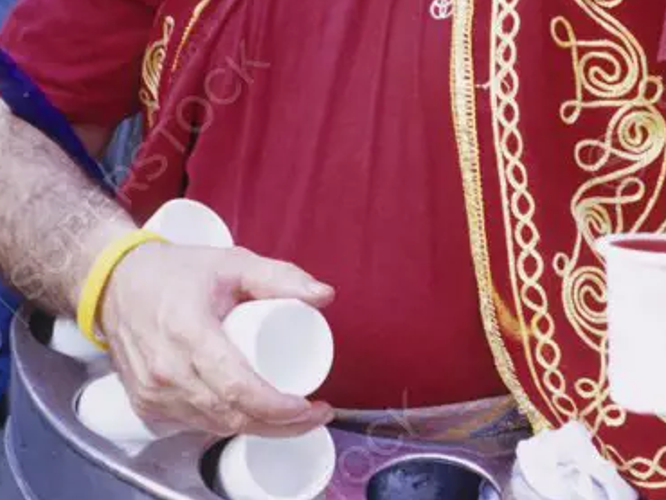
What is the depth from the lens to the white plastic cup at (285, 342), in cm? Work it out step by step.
Edge pixels: (226, 334), (332, 334)
Actual size parallel to the image plane ≈ 7.8 cm
Apparent size = 332 - 226 = 106 px
Focal length ≈ 1640 px
Depth = focal length · actual size / apparent size = 1640 · 7.8 / 106 = 120.7 cm
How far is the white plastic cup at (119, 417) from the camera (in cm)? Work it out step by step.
Edge pixels: (90, 380), (136, 449)
Actual size parallel to the image plane ≈ 6.6 cm
Apparent size = √((136 - 90)² + (449 - 380)²) = 83 px
Depth = focal length · actual size / apparent size = 1640 · 6.6 / 83 = 130.4 cm
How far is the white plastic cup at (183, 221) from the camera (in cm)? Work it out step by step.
Edge pixels: (144, 225), (230, 231)
Actual size parallel to the image plane ≈ 7.0 cm
Apparent size = √((230 - 144)² + (231 - 225)²) = 86 px
Depth = focal length · actual size / apparent size = 1640 · 7.0 / 86 = 133.5 cm
